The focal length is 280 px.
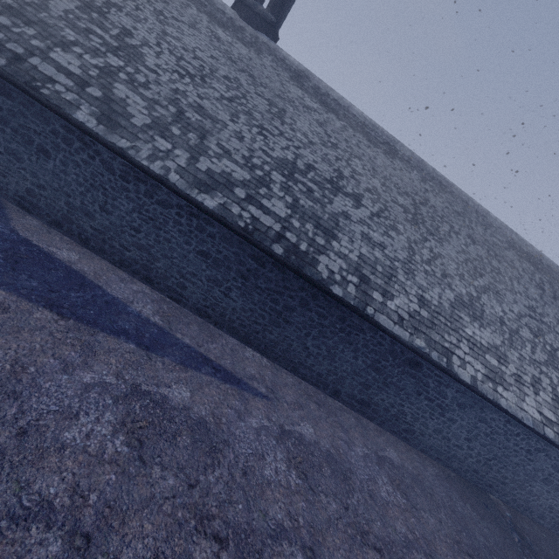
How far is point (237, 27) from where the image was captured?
11406mm

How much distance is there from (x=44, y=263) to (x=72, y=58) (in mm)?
5596

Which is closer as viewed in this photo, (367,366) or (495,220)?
(367,366)

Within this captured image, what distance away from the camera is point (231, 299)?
8094mm

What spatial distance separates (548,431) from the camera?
8.99 meters

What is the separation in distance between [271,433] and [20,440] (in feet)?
13.9

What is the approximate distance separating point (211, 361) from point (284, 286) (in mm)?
2774

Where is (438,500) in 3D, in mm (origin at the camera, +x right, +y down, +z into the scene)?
(4384, 6090, 7688)

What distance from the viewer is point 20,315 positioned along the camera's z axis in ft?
16.1

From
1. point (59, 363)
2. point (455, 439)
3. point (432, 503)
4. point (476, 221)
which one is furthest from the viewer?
point (476, 221)

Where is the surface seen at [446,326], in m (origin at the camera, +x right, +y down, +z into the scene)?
(5.42, 1.52, 9.06)

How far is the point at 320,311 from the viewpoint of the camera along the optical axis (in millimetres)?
8117

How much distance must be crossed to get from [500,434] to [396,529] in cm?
572

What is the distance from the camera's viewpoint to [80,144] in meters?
7.05

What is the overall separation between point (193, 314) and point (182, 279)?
3.57ft

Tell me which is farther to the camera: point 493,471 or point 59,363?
point 493,471

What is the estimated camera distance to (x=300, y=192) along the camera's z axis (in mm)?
8852

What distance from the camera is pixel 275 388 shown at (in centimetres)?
758

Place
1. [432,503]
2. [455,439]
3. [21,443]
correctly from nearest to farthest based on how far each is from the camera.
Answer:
1. [21,443]
2. [432,503]
3. [455,439]

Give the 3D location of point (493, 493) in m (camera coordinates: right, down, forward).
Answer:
(7.55, 7.52, 9.84)

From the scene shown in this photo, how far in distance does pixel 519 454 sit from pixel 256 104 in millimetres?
14990

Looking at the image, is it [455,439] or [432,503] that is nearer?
[432,503]

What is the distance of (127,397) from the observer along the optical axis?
15.8 feet
